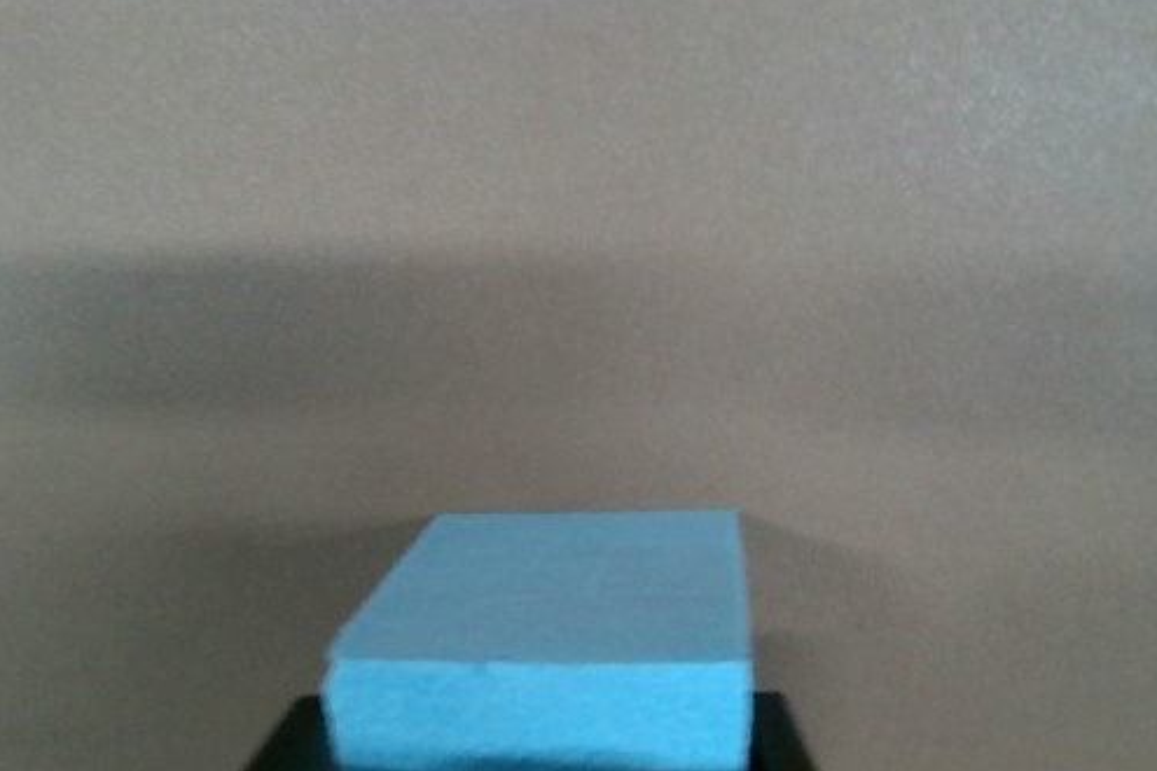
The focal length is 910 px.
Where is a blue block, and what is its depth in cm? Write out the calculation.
Position in the image: (541, 678)
Edge pixels: (333, 735), (746, 735)
Span in the image = 746 - 333 = 413 px
Actual span ≈ 5.6 cm
Depth = focal length × actual span / span in the image = 910 × 5.6 / 413 = 12.3 cm
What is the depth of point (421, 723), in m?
0.121
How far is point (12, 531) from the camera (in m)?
0.188
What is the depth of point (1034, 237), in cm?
15.9
